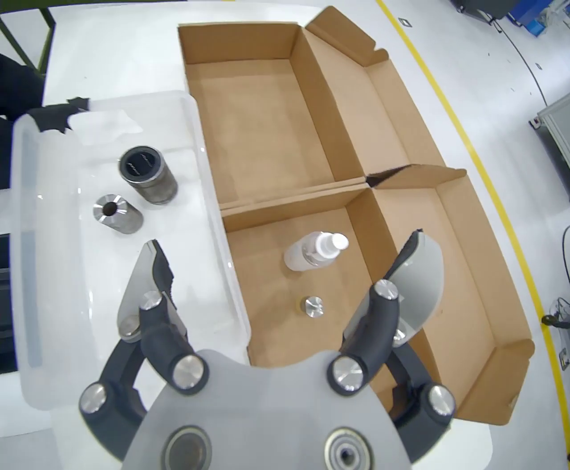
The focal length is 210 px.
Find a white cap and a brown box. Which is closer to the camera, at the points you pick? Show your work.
White cap: at (329, 247), depth ≈ 19.4 cm
Brown box: at (309, 116), depth ≈ 38.6 cm
Depths: 19.4 < 38.6
Closer to the camera: white cap
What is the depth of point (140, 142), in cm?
29.3
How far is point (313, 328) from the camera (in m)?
0.30
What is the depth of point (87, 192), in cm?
28.5
